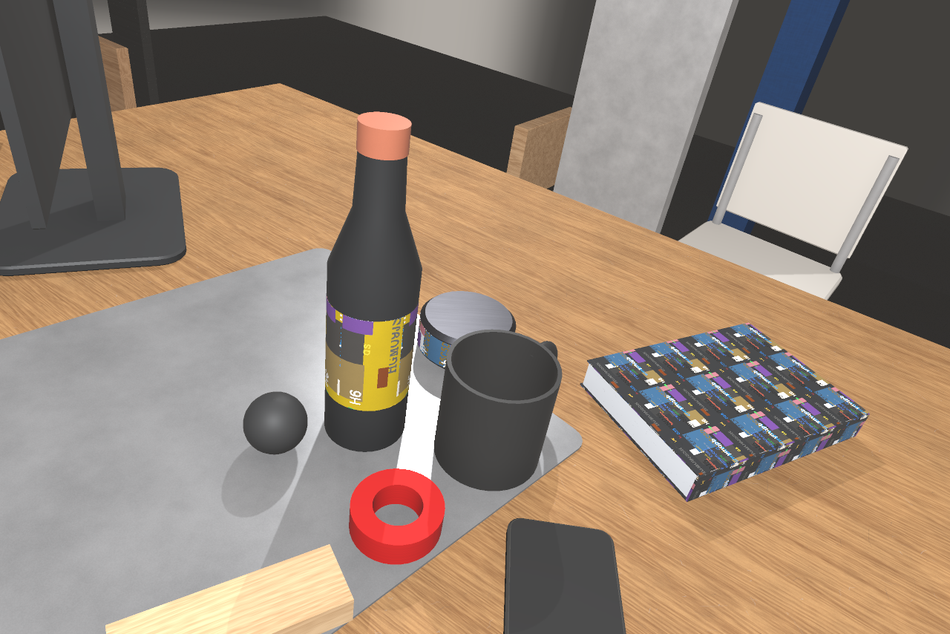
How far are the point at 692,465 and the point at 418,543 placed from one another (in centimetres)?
20.7

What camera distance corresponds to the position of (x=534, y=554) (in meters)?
0.408

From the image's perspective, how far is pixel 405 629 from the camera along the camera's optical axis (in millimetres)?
364

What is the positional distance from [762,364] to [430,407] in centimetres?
30.5

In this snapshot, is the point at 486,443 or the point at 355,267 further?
the point at 486,443

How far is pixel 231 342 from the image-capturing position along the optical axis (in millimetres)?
544

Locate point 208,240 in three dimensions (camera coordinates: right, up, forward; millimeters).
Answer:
(-278, 80, 678)

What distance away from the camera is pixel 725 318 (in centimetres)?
69.8

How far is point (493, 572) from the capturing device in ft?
1.319

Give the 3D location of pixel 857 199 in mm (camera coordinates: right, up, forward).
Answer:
(1089, 335, 1845)

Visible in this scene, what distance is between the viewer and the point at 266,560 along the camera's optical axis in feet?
1.263

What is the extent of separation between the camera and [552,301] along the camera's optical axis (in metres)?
0.675

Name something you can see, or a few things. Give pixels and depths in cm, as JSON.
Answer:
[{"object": "bottle", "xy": [372, 295], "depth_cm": 39.0}, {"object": "book", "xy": [720, 407], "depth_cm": 52.6}]

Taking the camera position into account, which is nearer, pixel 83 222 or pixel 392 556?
pixel 392 556

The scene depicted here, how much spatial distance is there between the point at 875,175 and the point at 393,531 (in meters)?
1.895

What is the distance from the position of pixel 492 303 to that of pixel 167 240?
335mm

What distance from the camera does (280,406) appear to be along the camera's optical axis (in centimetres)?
43.3

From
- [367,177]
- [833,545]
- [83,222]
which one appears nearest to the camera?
[367,177]
